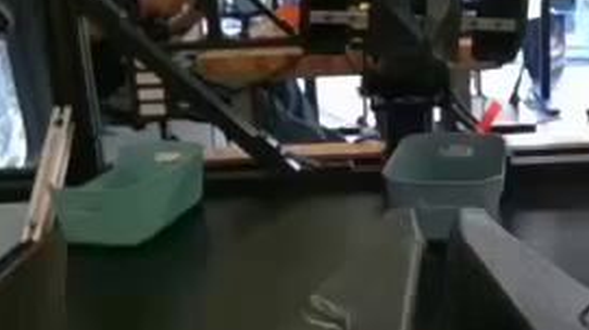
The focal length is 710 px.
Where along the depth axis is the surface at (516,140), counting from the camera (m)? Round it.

0.83 metres

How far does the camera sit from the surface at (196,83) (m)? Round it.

0.77 metres

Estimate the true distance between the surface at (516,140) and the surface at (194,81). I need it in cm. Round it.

38 centimetres

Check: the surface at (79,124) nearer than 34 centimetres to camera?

Nope

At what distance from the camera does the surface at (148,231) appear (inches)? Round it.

26 inches

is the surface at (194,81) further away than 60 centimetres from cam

Yep

